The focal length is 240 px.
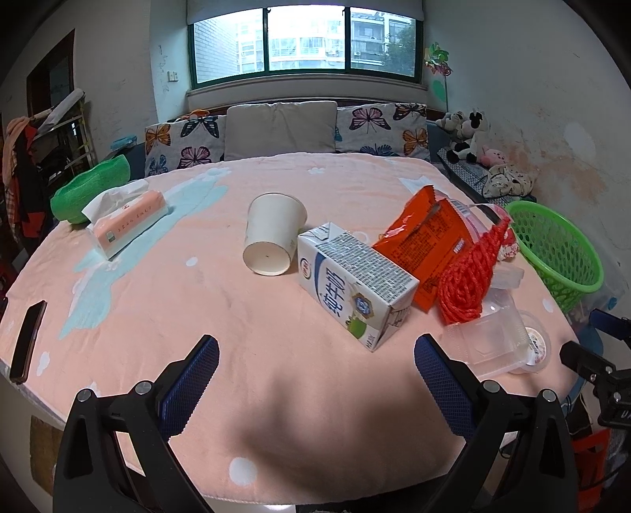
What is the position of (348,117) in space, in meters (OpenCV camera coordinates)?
(0.175, -0.786, 1.078)

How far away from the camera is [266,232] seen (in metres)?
0.25

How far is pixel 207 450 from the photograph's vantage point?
13.1cm

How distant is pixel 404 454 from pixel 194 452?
15.8 centimetres

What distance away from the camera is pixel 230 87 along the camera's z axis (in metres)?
1.49

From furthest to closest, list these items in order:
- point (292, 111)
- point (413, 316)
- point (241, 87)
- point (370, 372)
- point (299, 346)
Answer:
point (241, 87), point (292, 111), point (413, 316), point (299, 346), point (370, 372)

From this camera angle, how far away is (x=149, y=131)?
0.98 m

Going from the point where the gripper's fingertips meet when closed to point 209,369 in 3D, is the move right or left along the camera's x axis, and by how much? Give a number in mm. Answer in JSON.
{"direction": "left", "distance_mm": 48}

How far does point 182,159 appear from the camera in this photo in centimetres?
106.3

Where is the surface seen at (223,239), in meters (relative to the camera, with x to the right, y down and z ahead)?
(-0.132, -0.041, 0.330)

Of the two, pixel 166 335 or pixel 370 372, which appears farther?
pixel 166 335

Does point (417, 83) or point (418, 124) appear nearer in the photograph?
point (418, 124)

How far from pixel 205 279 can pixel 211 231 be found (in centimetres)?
11.1

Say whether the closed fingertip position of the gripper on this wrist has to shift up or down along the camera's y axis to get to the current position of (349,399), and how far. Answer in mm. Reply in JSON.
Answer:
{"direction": "down", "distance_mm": 67}

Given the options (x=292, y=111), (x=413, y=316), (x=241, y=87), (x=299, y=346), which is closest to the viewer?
(x=299, y=346)

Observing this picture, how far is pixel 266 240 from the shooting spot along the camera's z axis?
23.8cm

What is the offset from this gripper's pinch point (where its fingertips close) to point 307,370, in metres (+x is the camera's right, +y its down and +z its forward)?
(-0.006, 0.049, 0.058)

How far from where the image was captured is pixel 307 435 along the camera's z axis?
0.15 metres

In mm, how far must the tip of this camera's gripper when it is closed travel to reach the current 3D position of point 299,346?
83

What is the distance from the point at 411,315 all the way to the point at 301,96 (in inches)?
78.76

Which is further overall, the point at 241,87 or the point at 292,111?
the point at 241,87

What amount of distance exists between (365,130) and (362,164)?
0.73 m

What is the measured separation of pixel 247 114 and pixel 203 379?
4.351 feet

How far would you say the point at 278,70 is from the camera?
1550 millimetres

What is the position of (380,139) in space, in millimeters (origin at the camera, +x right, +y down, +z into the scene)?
(344, -674, 1114)

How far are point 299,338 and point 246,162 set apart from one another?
54.6 centimetres

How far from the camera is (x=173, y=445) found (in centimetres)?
12.9
